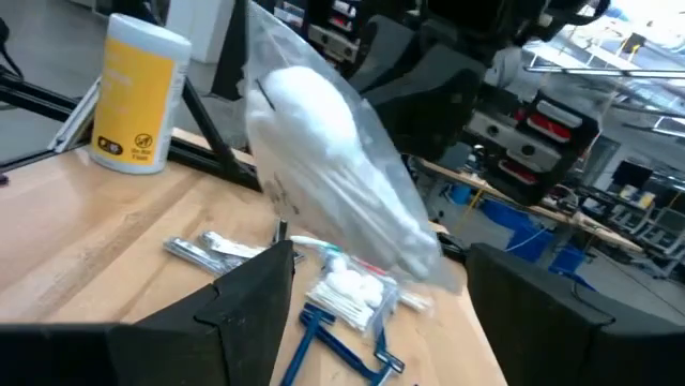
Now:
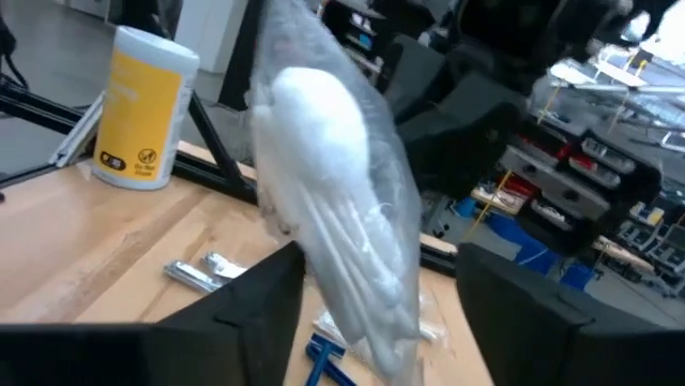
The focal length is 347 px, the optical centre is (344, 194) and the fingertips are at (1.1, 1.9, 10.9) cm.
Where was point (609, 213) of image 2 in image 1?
[560, 163]
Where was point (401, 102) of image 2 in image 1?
[377, 70]
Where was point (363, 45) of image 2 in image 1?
[344, 27]
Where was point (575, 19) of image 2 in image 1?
out of view
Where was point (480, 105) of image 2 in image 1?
[444, 72]
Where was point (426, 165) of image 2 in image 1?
[399, 127]
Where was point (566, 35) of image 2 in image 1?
[517, 12]
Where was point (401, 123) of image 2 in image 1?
[375, 88]
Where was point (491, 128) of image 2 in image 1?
[455, 92]
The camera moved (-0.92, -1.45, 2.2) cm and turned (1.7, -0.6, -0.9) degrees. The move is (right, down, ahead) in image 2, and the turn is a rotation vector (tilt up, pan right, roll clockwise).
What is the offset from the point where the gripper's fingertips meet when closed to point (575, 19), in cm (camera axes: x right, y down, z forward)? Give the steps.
In image 1: out of view, so can't triangulate
Depth ≈ 15.5 cm
Right of the camera ≈ 10.5 cm
Down from the camera ≈ -7.9 cm
Offset = (right, down, depth) - fingertips = (10.5, -7.9, 15.5) - (1.1, 1.9, 10.9) = (9.4, -9.8, 4.6) cm
Is that point where the fingertips would close? no
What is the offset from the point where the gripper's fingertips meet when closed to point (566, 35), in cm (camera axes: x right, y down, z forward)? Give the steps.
In image 1: (517, 12)
Lens distortion: small
With the camera's turn undone = (517, 12) rotated by (-1.7, 0.6, 0.9) degrees = (522, 27)
Parallax in x = 522 - 566 = -44 px
Pixels from centre = 522 - 344 = 178 px
Depth = (focal length * move right - pixels from centre * move ahead) / parallax = (347 * (-0.92) - 178 * 2.2) / (-44) = (-319.24 - 391.6) / (-44) = -710.84 / (-44) = 16.2 cm
Right of the camera ≈ 10.5 cm
Down from the camera ≈ -7.5 cm
Offset = (right, down, depth) - fingertips = (10.5, -7.5, 16.2) - (1.1, 1.9, 10.9) = (9.4, -9.4, 5.3) cm
Is that point where the fingertips would close? no
